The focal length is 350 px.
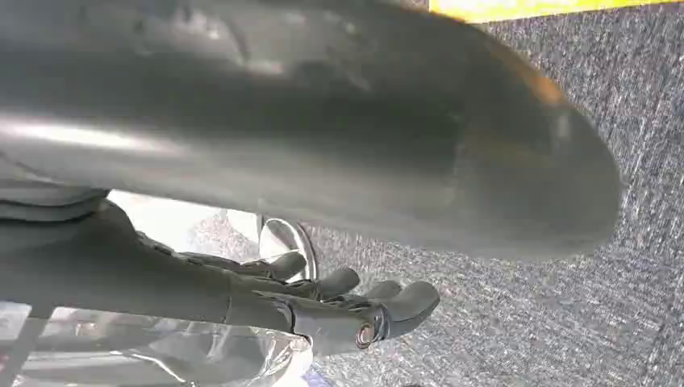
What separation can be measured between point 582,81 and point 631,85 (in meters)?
0.058

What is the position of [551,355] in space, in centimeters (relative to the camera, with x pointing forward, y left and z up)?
(60.1, -36.3, -27.8)

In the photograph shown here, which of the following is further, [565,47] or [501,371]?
[501,371]

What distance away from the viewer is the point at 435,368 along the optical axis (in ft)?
2.598

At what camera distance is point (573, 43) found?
504 mm

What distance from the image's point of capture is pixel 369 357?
3.114 feet

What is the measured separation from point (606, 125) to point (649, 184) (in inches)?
3.82

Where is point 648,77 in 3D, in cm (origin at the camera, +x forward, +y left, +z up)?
(45.1, -39.9, 15.5)

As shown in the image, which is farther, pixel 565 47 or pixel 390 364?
pixel 390 364

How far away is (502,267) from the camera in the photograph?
0.641 m

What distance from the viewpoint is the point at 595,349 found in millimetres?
551

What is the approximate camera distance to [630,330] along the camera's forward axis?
51.4cm

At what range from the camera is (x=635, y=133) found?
1.544ft

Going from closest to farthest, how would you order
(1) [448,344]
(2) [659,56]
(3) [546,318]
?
(2) [659,56] < (3) [546,318] < (1) [448,344]

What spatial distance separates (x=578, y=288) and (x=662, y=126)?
0.864ft

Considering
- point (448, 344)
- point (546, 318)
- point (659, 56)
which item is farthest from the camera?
point (448, 344)

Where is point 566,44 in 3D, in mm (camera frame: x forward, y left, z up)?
(510, -331, 224)

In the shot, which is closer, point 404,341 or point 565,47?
point 565,47

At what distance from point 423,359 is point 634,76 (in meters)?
0.677

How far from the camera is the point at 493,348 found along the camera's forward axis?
0.678 m

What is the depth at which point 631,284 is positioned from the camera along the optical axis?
50.3cm

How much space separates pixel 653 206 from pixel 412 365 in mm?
598

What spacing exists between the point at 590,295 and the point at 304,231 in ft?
2.392
